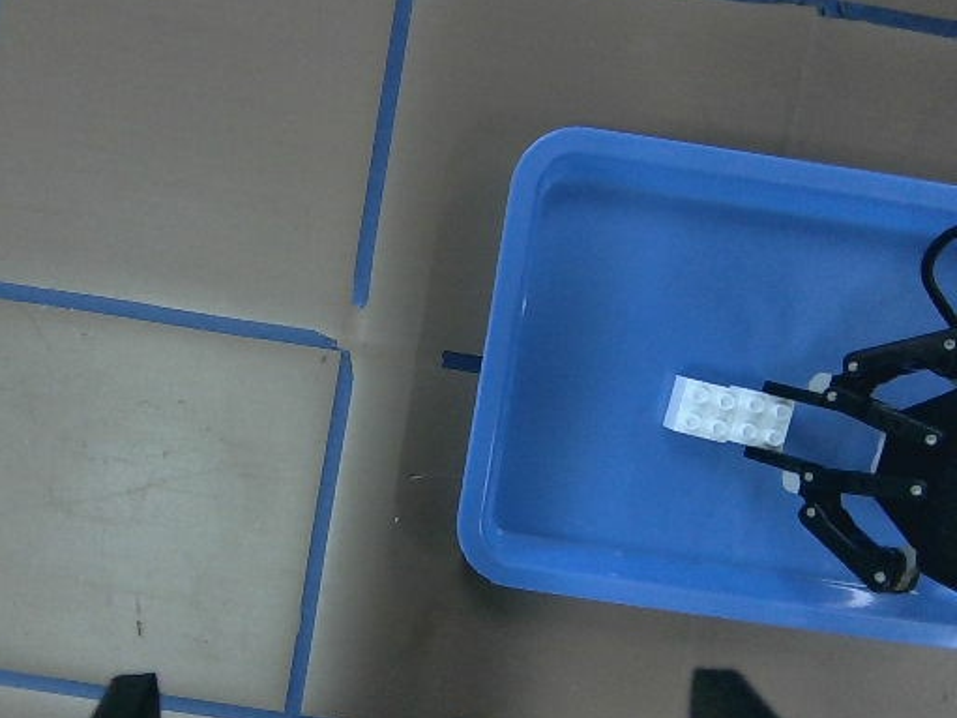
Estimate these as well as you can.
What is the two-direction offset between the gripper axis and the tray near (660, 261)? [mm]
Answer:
Move 165 mm right and 83 mm up.
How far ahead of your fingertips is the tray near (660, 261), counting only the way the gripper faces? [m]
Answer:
Approx. 0.367 m.
